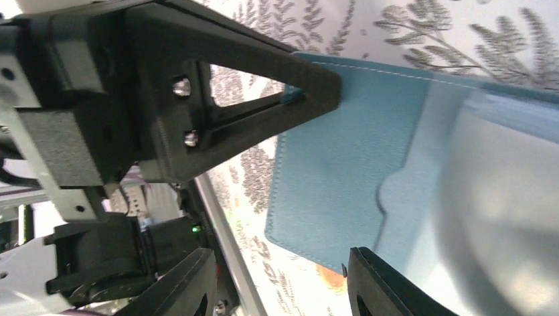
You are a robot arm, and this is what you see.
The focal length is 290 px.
Of the point at column 461, row 169 and the point at column 266, row 293, the camera is closer to the point at column 461, row 169.
The depth at the point at column 119, row 68 is 0.087 metres.
Of the point at column 297, row 238 and the point at column 368, row 118, the one sitting further away is the point at column 297, row 238.
The point at column 9, row 146 has a depth from the camera of 0.114 metres.
